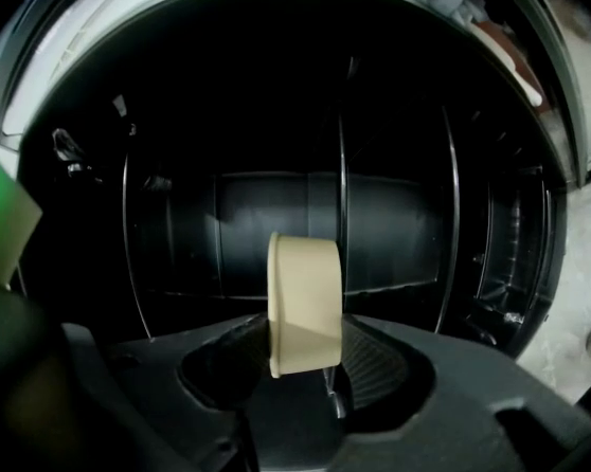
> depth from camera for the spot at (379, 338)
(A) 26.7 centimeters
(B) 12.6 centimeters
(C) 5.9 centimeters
(C) 5.9 centimeters
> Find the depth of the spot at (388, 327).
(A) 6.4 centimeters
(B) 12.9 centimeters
(A) 6.4 centimeters
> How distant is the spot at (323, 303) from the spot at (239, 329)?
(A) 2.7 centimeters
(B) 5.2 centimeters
(B) 5.2 centimeters
